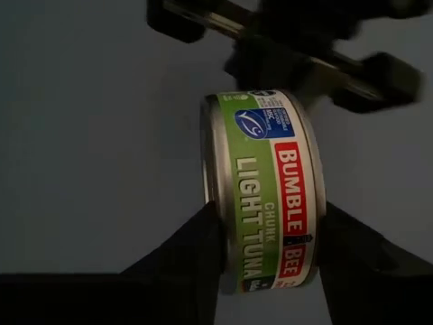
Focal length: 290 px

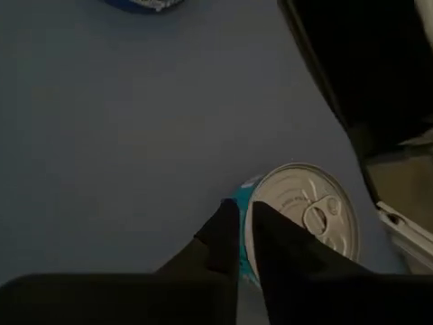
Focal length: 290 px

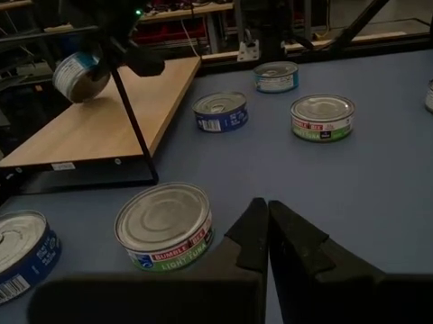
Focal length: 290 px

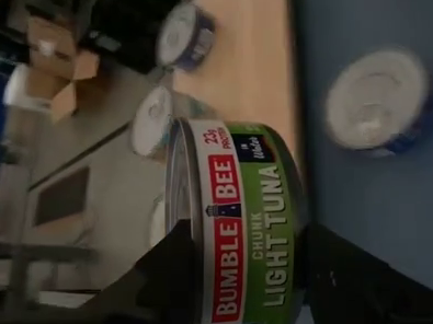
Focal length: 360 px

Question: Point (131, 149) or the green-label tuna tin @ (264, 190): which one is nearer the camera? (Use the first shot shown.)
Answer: the green-label tuna tin @ (264, 190)

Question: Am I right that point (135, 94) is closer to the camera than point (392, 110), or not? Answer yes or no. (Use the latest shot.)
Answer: no

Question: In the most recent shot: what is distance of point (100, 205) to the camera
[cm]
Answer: 265.3 centimetres

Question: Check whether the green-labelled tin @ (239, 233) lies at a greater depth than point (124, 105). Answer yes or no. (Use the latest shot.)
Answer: no

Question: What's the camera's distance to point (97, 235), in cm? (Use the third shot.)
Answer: 31.0 centimetres

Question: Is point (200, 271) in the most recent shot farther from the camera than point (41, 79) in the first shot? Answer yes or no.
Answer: no

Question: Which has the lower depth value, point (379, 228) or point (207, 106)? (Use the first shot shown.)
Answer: point (207, 106)

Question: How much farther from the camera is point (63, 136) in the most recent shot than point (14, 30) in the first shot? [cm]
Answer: 352.1 centimetres

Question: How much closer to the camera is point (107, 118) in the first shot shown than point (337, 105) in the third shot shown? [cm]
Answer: 13.7 centimetres

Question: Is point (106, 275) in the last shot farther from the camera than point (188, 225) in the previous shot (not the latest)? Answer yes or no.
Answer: yes

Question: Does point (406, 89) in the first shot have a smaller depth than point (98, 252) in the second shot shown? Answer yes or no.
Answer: no

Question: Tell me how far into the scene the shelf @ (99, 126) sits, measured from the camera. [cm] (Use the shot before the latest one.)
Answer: 42.9 centimetres

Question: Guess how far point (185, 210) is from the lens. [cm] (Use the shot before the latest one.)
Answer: 26.9 centimetres

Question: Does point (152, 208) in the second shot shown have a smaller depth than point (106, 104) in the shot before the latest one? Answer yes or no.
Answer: yes

